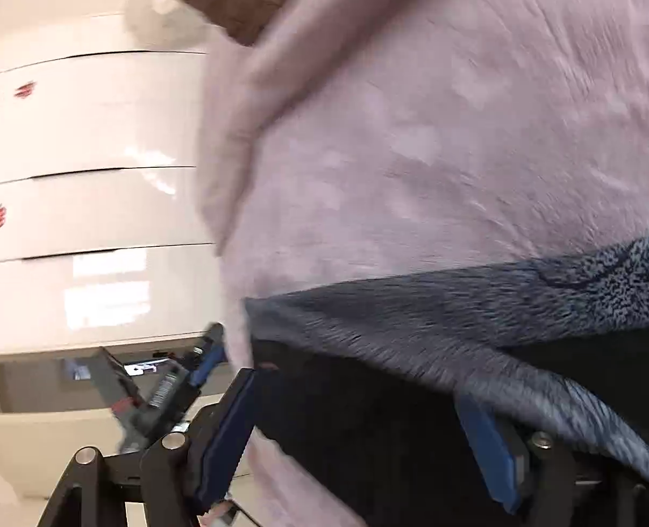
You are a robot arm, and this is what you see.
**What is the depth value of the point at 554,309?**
9.1 centimetres

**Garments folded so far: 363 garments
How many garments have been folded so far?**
So far, 363 garments have been folded.

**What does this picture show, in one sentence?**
A close-up from beside black gripper jaws shows black and grey fabric lying on a fuzzy pale pink cover, with glossy white drawers to the left.

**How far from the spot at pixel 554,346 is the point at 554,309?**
1.3 centimetres

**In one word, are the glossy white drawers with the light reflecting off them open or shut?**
Shut

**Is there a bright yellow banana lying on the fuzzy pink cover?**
No, there is no banana on the pink cover.

